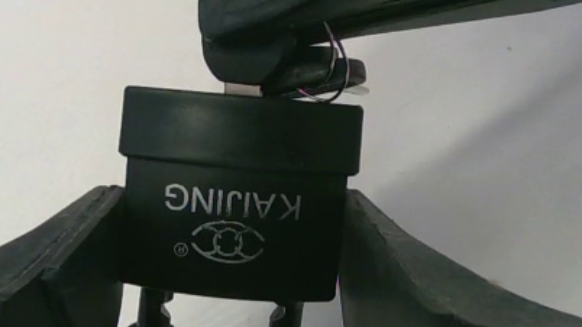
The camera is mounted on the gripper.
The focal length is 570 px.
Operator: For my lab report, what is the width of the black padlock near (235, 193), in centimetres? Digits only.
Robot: 5.1
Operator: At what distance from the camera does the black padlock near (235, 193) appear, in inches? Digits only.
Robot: 5.1
